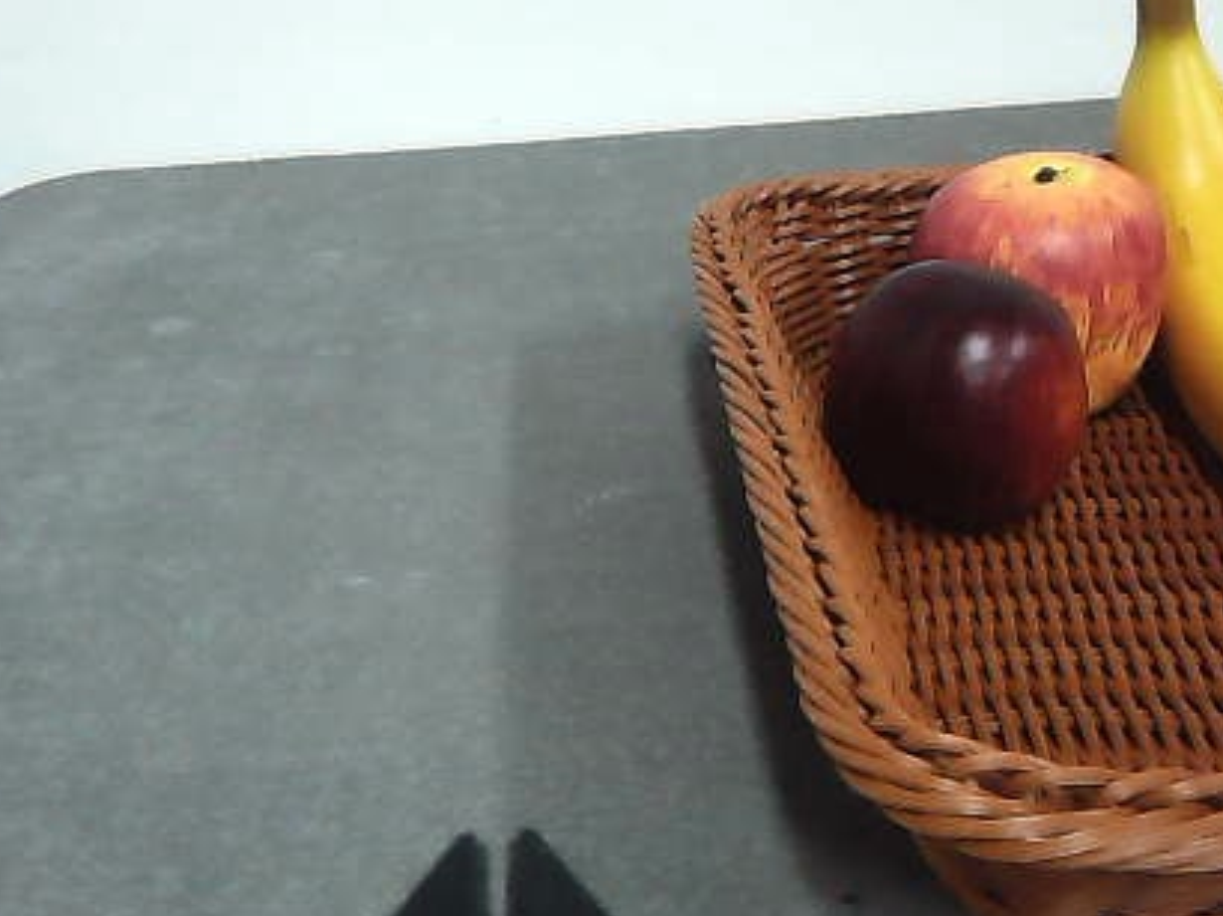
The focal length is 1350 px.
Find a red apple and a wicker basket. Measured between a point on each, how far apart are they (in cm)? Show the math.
Red apple: pixel (1063, 219), depth ≈ 35.7 cm
Wicker basket: pixel (1143, 726), depth ≈ 28.1 cm
Offset in the image plane ≈ 12.4 cm
Depth offset = 35.7 - 28.1 = 7.6 cm
Total distance = √(offset in the image plane² + depth offset²) = √(12.4² + 7.6²) = 14.5 cm
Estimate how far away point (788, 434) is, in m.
0.29
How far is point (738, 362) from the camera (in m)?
0.33
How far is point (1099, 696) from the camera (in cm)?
29.0
